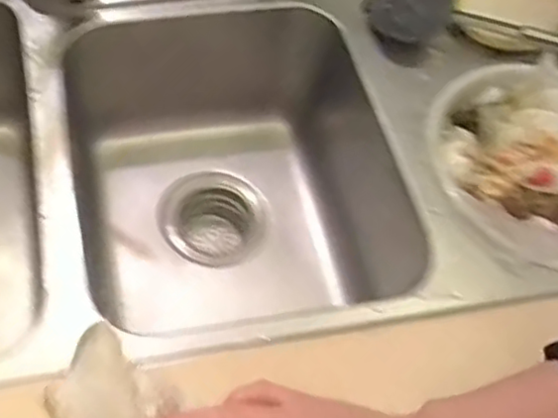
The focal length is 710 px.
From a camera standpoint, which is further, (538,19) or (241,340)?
(538,19)

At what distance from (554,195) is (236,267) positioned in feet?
1.00

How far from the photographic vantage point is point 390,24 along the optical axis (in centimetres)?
71.3

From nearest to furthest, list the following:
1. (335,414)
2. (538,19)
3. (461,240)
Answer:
(335,414) → (461,240) → (538,19)

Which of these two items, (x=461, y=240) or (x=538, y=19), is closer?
(x=461, y=240)

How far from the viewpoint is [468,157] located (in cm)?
68.4

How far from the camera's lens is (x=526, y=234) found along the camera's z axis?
0.61 meters

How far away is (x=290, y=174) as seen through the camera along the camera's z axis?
31.24 inches

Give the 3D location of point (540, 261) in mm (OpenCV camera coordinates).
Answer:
(201, 39, 602)

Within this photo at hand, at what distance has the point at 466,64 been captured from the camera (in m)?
0.72

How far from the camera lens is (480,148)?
0.69 m

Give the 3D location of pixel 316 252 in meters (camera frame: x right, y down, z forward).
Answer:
(0.036, 0.045, 0.770)

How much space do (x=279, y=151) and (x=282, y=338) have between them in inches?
12.83

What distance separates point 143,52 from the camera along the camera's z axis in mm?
848

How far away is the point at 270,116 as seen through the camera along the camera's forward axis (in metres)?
0.84

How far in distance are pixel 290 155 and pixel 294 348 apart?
0.33m

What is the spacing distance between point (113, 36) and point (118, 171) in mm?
204

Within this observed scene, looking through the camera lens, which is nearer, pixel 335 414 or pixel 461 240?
pixel 335 414

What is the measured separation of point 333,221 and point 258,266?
0.09m

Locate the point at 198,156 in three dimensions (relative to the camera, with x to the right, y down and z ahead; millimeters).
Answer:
(-92, -60, 792)

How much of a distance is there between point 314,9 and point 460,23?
0.470 ft

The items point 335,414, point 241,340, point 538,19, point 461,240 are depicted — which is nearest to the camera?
point 335,414

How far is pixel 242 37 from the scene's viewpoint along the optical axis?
78.5 cm
